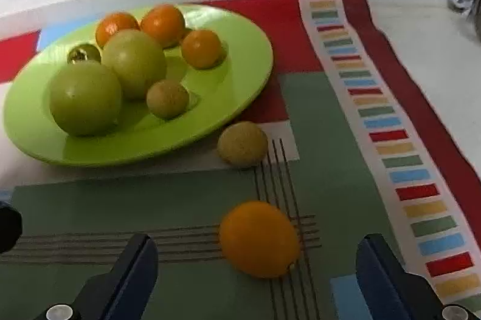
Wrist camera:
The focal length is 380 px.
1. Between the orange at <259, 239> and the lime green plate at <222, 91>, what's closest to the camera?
orange
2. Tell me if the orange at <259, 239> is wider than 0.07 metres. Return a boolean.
false
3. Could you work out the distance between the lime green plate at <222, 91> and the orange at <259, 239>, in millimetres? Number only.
128
